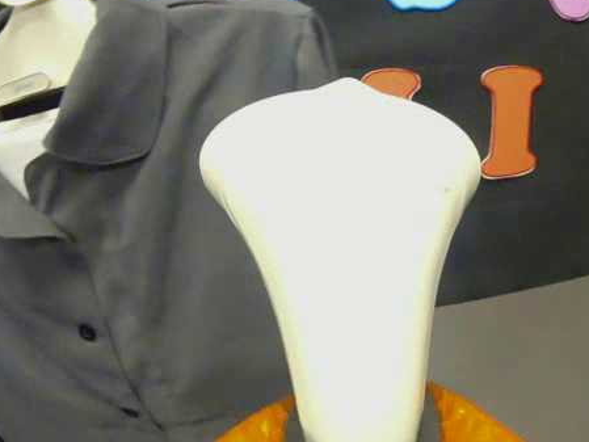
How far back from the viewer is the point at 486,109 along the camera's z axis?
3.278ft

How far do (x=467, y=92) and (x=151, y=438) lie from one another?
1053mm

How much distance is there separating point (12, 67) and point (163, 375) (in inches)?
12.90

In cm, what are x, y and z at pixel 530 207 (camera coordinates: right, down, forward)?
(67.4, -4.3, 110.2)

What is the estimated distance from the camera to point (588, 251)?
1.15 m

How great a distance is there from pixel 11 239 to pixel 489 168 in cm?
108.9

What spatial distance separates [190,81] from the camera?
295 mm

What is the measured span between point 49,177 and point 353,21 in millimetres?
847

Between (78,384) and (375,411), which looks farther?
(78,384)

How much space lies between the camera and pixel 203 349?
34.0 centimetres

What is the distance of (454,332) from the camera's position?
0.48 m

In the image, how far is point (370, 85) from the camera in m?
0.96

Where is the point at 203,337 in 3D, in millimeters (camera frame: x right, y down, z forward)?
(-77, 109, 338)

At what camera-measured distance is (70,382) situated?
33.0cm

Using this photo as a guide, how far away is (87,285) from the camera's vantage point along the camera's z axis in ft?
1.01

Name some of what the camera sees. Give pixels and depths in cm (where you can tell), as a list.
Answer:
- grey shirt (87, 253): 30.8 cm
- garment steamer (344, 253)
- mannequin (29, 57): 28.5 cm

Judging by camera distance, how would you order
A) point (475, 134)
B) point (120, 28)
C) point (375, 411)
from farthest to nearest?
point (475, 134) → point (120, 28) → point (375, 411)
